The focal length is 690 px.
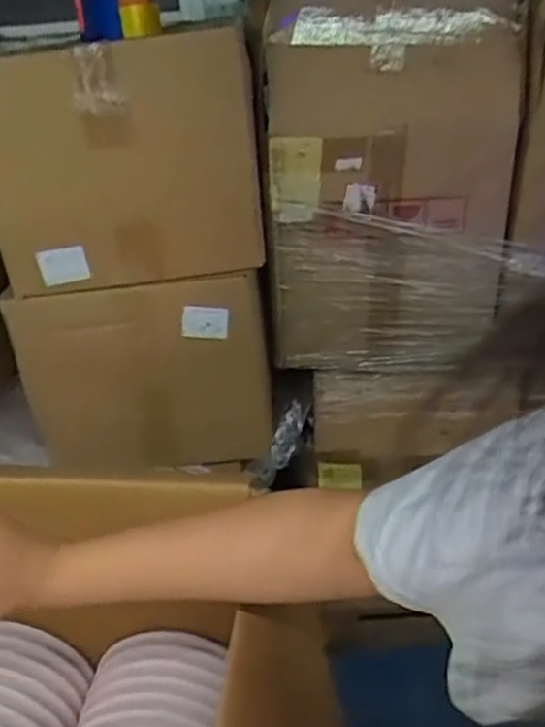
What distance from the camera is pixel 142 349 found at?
102.4 centimetres

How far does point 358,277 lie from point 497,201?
0.731 ft

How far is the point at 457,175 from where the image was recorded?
3.214 ft

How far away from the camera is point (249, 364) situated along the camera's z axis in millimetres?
1074

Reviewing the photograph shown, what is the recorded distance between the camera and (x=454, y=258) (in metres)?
1.021

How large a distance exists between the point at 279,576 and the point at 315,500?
0.197ft

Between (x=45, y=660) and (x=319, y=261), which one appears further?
(x=319, y=261)

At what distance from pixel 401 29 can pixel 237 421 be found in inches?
24.23

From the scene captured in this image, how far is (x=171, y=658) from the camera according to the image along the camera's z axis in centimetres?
73.0

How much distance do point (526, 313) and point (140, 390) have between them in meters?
0.602

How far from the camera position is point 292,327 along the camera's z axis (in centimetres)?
111.8

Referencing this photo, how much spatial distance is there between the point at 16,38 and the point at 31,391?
134.7 centimetres

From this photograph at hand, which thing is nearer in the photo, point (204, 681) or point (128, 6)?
point (204, 681)

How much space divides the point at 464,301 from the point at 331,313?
0.201 m

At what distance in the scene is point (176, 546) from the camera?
488 millimetres

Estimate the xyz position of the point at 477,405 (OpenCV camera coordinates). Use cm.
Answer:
(34.2, 7.0, 116.0)

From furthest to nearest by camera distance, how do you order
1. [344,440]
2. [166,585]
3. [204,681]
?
[344,440], [204,681], [166,585]

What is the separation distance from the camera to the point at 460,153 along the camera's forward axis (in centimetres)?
96.3

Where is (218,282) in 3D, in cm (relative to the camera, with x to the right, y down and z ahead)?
(-7.6, -11.3, 97.9)

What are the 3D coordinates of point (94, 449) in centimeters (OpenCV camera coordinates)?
(-28.7, 13.9, 111.0)

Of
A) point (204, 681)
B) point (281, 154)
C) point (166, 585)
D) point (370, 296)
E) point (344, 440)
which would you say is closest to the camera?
point (166, 585)

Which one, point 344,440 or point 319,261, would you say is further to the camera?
point 344,440

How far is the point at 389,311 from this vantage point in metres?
1.077
